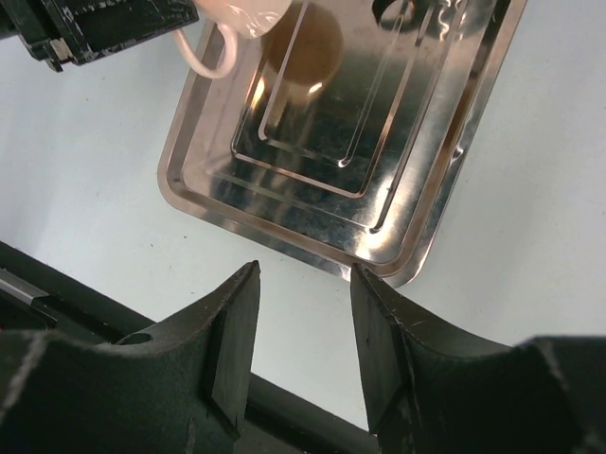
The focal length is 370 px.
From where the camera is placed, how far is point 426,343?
71mm

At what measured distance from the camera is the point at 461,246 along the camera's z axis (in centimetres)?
28.1

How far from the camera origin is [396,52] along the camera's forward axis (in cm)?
29.9

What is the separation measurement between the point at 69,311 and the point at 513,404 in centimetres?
46.4

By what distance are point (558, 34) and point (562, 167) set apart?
97 mm

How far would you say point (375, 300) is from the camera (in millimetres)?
102

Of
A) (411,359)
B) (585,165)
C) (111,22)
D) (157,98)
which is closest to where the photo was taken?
(411,359)

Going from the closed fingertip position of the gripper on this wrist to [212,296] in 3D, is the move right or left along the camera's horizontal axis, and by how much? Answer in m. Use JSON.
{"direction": "left", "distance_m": 0.026}

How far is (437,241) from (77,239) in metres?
0.369

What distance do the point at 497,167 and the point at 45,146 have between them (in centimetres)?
46.3

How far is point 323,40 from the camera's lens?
31.8 centimetres

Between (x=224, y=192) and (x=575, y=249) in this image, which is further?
(x=224, y=192)

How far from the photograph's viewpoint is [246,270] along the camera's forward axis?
0.133m

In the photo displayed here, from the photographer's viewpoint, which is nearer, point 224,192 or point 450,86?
point 450,86

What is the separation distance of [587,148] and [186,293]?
350mm

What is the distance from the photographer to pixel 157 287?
36.6 cm

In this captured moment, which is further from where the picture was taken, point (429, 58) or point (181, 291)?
point (181, 291)

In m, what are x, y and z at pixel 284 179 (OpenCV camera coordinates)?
(-0.020, -0.044, 0.326)

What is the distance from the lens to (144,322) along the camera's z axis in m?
0.373

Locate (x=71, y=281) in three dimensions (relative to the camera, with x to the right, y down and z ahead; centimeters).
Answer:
(-26.0, 5.7, 40.4)

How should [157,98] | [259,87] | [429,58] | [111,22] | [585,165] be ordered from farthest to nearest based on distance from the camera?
[157,98] → [259,87] → [429,58] → [585,165] → [111,22]

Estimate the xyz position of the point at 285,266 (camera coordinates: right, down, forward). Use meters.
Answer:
(-0.019, 0.032, 0.325)

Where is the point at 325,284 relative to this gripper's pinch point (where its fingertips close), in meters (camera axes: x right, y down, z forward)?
(0.016, 0.029, 0.164)

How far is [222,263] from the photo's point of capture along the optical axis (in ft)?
1.128

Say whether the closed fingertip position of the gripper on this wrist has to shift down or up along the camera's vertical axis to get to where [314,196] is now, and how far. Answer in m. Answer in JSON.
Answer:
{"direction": "up", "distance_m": 0.045}

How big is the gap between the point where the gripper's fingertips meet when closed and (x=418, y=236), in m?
0.163

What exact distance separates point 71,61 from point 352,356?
280 mm
